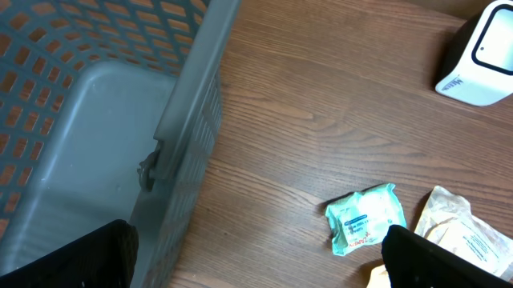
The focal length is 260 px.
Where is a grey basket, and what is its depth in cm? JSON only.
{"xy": [104, 89], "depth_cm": 40.1}
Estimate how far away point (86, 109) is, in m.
0.394
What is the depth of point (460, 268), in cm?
6.3
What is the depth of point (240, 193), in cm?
39.6
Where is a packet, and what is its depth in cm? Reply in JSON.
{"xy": [362, 214], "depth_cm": 36.6}
